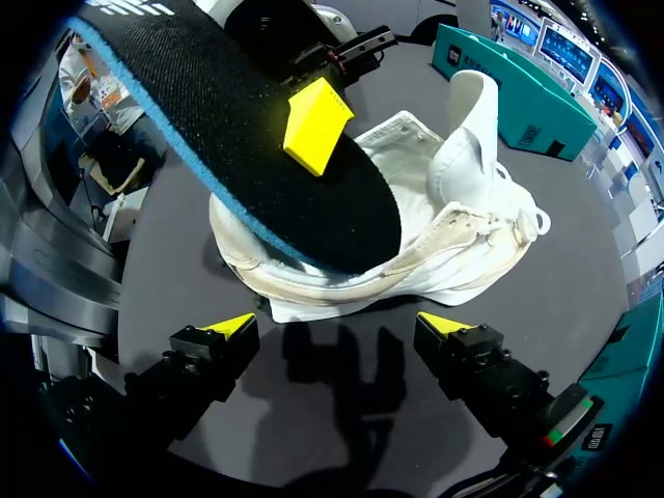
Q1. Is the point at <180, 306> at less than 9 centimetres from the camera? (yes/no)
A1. No.

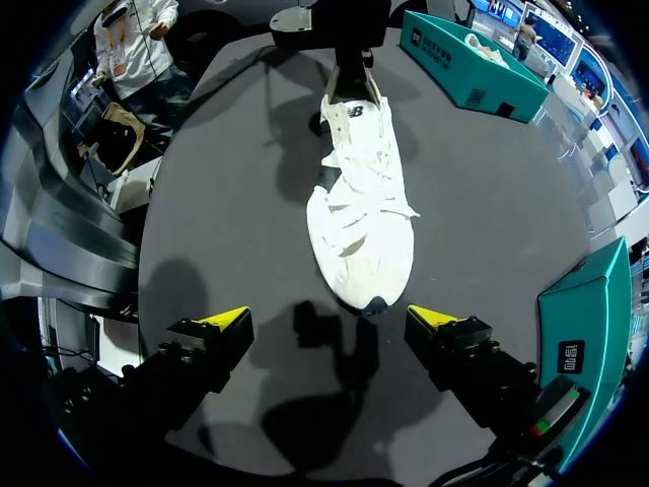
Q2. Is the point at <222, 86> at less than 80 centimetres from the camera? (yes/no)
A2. Yes.

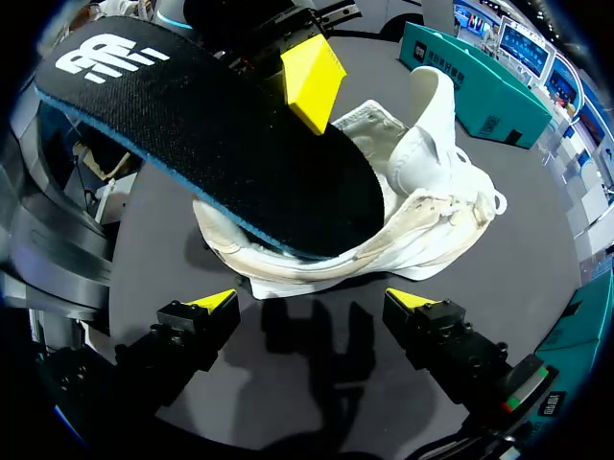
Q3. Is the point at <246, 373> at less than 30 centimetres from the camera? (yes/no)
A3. Yes.

